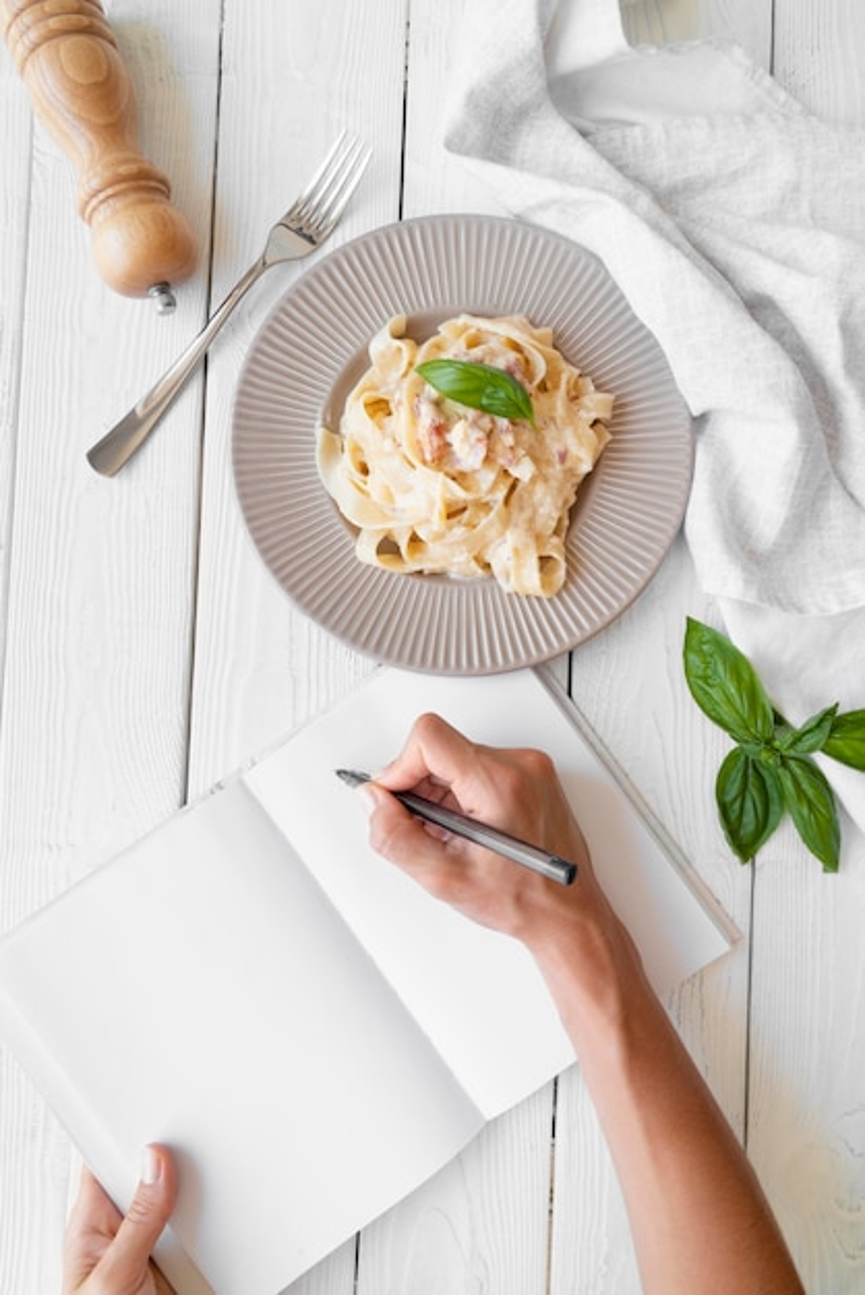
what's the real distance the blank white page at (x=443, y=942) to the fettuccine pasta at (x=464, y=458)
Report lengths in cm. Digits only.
23.3

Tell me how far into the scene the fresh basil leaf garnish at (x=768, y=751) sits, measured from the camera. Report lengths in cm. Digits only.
102.8

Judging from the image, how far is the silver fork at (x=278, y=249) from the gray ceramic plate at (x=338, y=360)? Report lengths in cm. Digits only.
6.6

